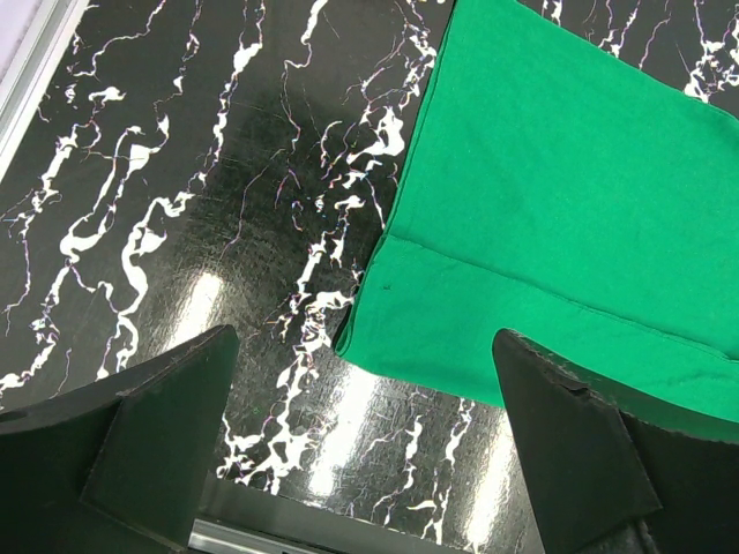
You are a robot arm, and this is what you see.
Query: Measure the sideways offset of the green cloth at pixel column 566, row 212 from the jaws. Give it in centimeters. Spell it out.
Result: right seventeen centimetres
Query: By how much should the gripper move forward to bring its tips level with the green cloth, in centimeters? Spell it out.
Result: twenty-two centimetres
